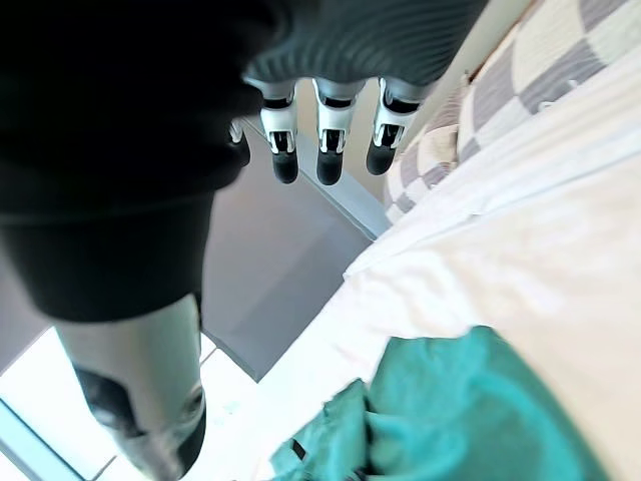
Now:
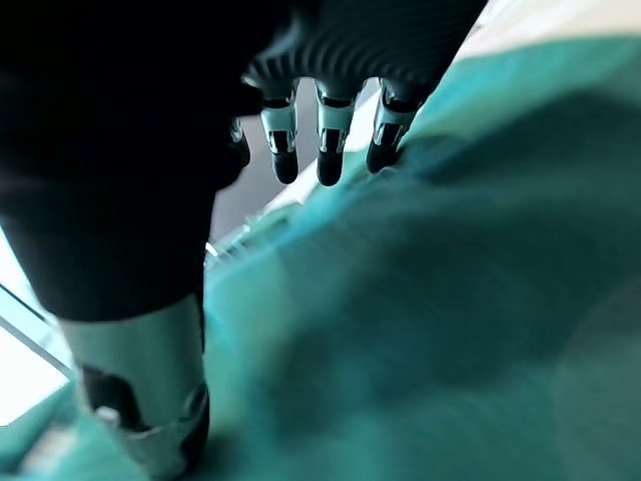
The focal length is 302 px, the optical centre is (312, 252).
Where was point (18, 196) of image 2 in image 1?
on the gripper
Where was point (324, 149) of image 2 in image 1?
on the gripper
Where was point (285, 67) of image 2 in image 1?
on the gripper
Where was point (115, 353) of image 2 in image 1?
on the gripper
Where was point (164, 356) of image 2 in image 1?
on the gripper
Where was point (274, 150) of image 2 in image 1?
on the gripper
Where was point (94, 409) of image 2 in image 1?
on the gripper
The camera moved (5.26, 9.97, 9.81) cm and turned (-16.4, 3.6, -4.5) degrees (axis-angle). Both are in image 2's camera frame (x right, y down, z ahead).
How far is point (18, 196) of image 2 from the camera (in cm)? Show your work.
Match in image 1: it moves with the camera, so can't triangulate
Depth ≈ 4.6 cm
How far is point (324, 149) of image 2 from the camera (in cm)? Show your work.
Match in image 1: it moves with the camera, so can't triangulate
Depth ≈ 15.6 cm
